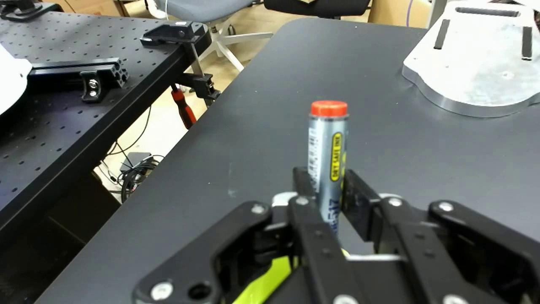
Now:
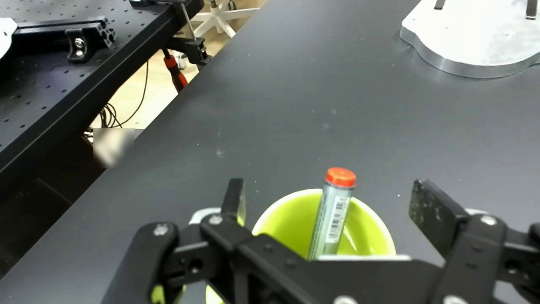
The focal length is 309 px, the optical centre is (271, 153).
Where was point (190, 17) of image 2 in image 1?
[198, 54]
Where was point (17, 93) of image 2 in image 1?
[31, 134]
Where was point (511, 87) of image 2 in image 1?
[512, 127]
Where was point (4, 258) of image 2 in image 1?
[4, 292]
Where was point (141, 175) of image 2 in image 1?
[154, 215]
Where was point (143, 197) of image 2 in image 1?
[156, 238]
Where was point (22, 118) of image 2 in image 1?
[37, 160]
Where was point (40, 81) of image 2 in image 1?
[54, 122]
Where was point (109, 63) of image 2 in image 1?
[122, 104]
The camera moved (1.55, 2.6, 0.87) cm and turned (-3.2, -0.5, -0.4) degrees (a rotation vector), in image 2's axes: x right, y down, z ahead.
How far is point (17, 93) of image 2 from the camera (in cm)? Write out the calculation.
Match in image 1: (31, 134)
Lens distortion: small
Corrected for the turn = (31, 134) rotated by (3.2, 0.5, 0.4) degrees = (34, 115)
Disparity in y = 115 − 93 = 22 px
Pixels from centre = 115 − 153 = -38 px
Depth = (focal length × move down − pixels from centre × move ahead) / disparity = (309 × 2.6 − (-38) × 0.87) / 22 = (803.4 − (-33.06)) / 22 = 836.46 / 22 = 38.0 cm
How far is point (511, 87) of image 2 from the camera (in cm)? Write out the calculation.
Match in image 1: (512, 127)
Lens distortion: small
Corrected for the turn = (512, 127) rotated by (3.2, 0.5, 0.4) degrees = (518, 111)
Disparity in y = 111 − 87 = 24 px
Pixels from centre = 111 − 153 = -42 px
Depth = (focal length × move down − pixels from centre × move ahead) / disparity = (309 × 2.6 − (-42) × 0.87) / 24 = (803.4 − (-36.54)) / 24 = 839.94 / 24 = 35.0 cm
